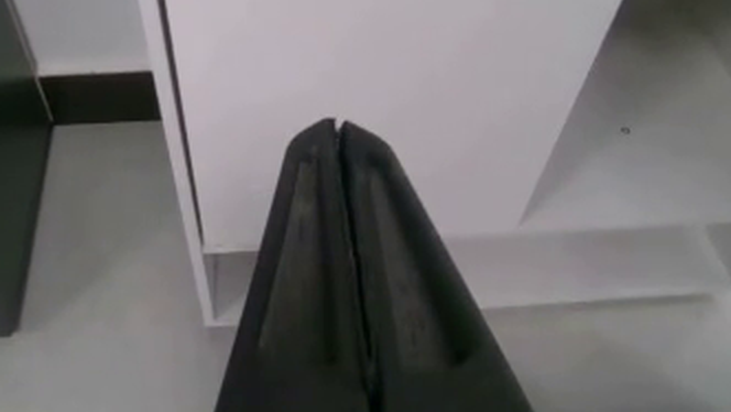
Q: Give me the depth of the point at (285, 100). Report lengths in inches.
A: Estimated at 16.1 in.
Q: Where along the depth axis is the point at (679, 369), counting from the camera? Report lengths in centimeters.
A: Maybe 65.3 cm.
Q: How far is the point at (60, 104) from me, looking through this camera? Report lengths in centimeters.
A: The point at (60, 104) sits about 71.8 cm away.
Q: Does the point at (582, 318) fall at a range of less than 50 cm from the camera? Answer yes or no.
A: No.
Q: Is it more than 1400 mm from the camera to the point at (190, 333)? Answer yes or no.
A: No.
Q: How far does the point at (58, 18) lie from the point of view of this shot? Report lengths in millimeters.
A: It's 643 mm away.
